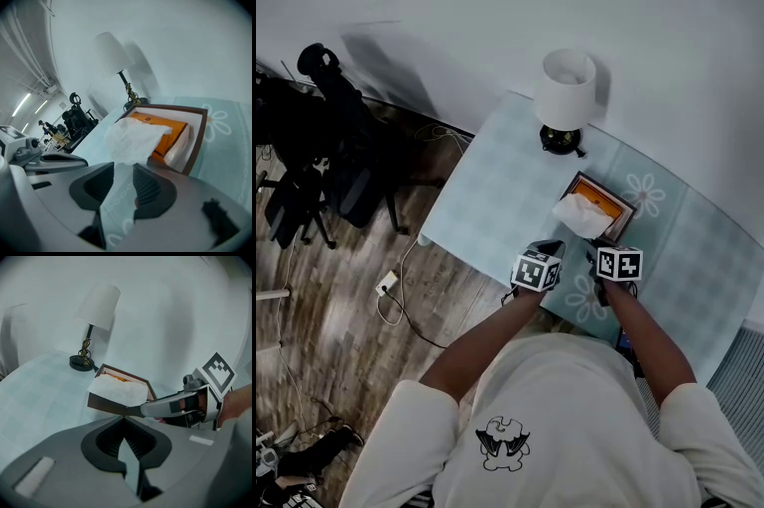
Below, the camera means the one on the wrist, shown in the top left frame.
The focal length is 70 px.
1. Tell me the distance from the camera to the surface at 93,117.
196.4 centimeters
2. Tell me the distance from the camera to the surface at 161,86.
33.5 centimeters
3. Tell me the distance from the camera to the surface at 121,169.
20.7 centimeters
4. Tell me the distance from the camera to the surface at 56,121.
385.7 centimeters
